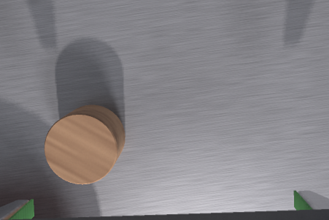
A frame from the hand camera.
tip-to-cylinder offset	left 3.7 cm, then up 2.0 cm, then forward 1.7 cm
